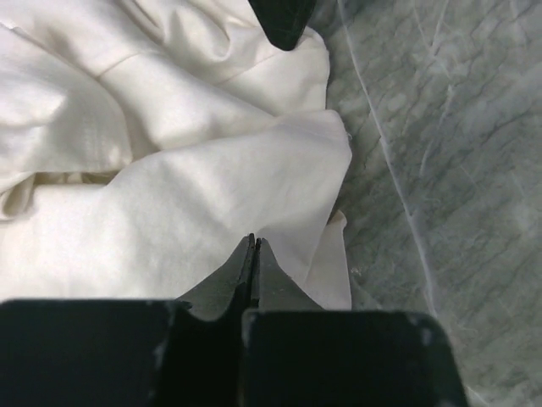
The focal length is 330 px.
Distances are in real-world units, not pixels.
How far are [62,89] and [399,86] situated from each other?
6.05 inches

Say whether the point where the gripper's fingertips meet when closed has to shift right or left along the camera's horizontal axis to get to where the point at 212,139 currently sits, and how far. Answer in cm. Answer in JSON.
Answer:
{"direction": "left", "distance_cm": 2.1}

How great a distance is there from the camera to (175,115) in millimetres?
152

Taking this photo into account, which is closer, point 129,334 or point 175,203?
point 129,334

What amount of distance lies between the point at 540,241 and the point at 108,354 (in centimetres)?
20.0

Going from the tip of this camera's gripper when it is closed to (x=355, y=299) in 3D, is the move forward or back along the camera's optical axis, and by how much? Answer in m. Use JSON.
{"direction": "forward", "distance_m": 0.033}

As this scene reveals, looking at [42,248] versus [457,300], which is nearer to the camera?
[42,248]

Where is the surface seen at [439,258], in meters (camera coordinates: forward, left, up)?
(0.172, -0.089, -0.027)

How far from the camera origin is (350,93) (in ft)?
0.561

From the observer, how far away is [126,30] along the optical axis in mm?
147

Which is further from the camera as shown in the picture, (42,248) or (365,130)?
(365,130)

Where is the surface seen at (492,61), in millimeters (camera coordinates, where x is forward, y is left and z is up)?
(158, -107, 69)

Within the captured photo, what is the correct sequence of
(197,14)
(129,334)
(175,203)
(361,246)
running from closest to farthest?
(129,334) < (175,203) < (197,14) < (361,246)

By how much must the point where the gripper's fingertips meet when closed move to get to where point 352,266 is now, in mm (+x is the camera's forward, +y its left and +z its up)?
(31, -51, -15)

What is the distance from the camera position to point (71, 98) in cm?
13.0

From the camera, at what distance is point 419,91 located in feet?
0.542

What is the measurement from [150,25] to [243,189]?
93mm

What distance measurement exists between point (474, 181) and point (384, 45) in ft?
0.269

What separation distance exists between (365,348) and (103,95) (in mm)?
154

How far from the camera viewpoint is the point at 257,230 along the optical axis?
0.472 ft

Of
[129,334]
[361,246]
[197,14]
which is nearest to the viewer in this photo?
[129,334]

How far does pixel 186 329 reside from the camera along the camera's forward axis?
4.1cm

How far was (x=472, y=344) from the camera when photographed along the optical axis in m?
0.174

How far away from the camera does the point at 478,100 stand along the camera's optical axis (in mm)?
161

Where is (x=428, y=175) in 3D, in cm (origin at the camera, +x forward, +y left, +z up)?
(16.9, -8.1, 1.6)

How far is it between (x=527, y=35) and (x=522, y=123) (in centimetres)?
4.0

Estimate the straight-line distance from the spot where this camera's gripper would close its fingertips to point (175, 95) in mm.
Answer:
77
